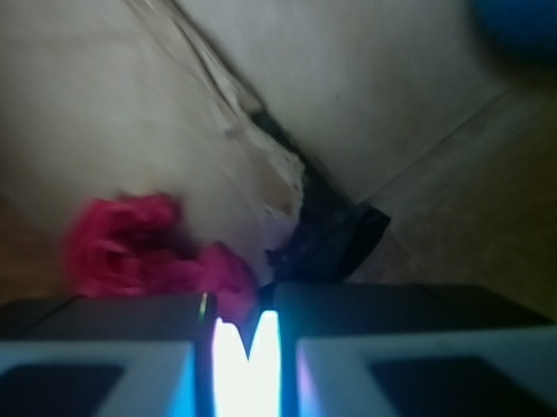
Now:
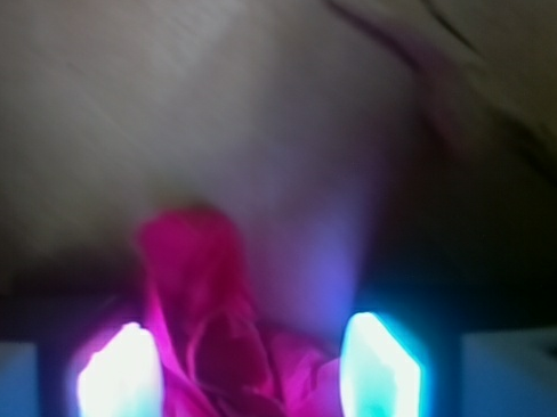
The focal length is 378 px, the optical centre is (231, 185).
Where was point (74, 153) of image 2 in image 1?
[64, 111]
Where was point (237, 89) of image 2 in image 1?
[132, 82]
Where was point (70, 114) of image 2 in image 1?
[61, 93]
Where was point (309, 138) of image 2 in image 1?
[165, 105]
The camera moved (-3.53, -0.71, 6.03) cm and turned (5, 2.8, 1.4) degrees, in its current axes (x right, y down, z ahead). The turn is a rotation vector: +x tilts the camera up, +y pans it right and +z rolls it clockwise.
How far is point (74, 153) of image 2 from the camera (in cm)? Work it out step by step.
Same point in image 1: (64, 111)
Lens distortion: small
Without the rotation = (64, 111) rotated by (-5, -2.8, -1.4) degrees = (42, 148)
Disparity in x = 42 - 74 = -32 px
Pixels from centre = 42 - 231 = -189 px
Depth = (focal length × move right - pixels from centre × move ahead) / disparity = (378 × (-3.53) - (-189) × 6.03) / (-32) = (-1334.34 - (-1139.67)) / (-32) = -194.67 / (-32) = 6.1 cm
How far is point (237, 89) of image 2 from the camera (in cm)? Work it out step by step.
Same point in image 1: (132, 82)
Lens distortion: small
Without the rotation = (132, 82) rotated by (-5, -2.8, -1.4) degrees = (112, 118)
Disparity in x = 112 - 237 = -125 px
Pixels from centre = 112 - 231 = -119 px
Depth = (focal length × move right - pixels from centre × move ahead) / disparity = (378 × (-3.53) - (-119) × 6.03) / (-125) = (-1334.34 - (-717.57)) / (-125) = -616.77 / (-125) = 4.9 cm
